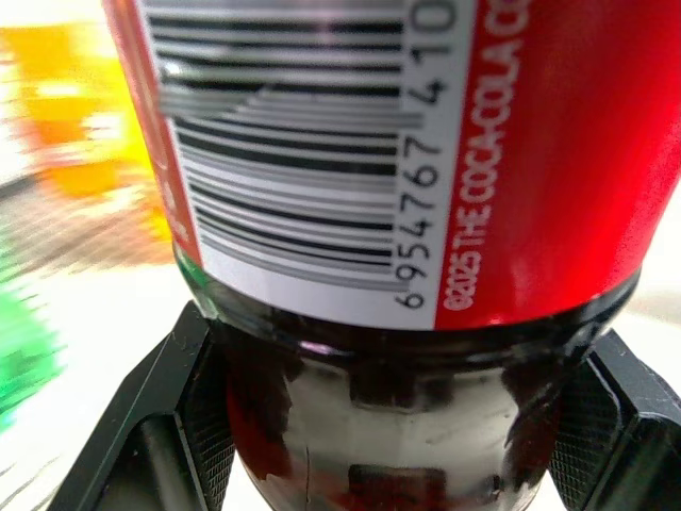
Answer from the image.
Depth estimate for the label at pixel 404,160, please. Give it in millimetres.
42 millimeters
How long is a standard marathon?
About 42.2 kilometres
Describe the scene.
A bottle of dark liquid with a red and white label is seen very close up between two black gripper fingers. The label shows a barcode and printed text. The background is bright and blurry, with orange-yellow and green shapes on the left.
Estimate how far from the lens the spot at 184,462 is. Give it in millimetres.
61 millimeters
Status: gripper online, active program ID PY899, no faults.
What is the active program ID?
PY899
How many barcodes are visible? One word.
One
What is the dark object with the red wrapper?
A bottle of cola
